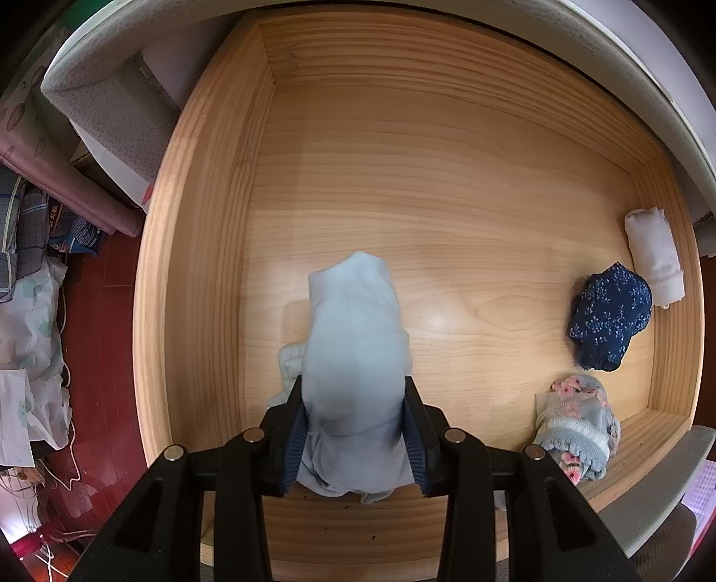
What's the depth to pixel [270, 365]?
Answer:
14.3 centimetres
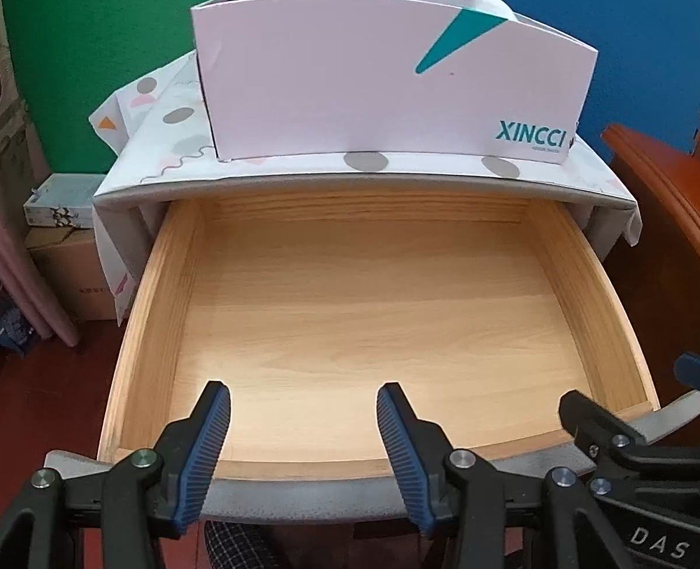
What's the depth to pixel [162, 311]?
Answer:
25.8 centimetres
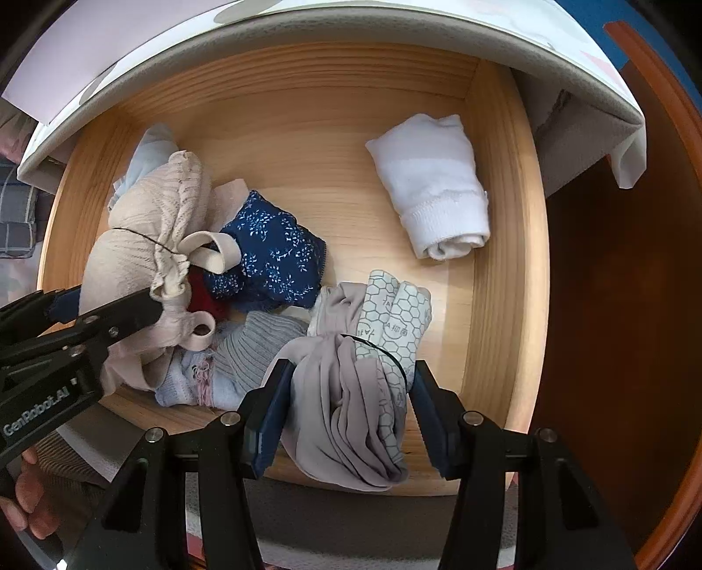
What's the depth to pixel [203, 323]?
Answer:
13.6 centimetres
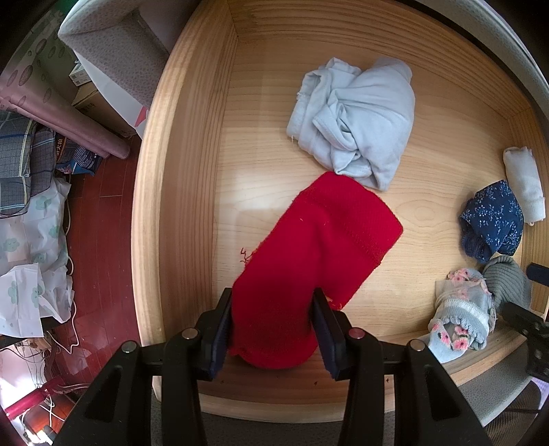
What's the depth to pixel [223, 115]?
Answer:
14.3 centimetres
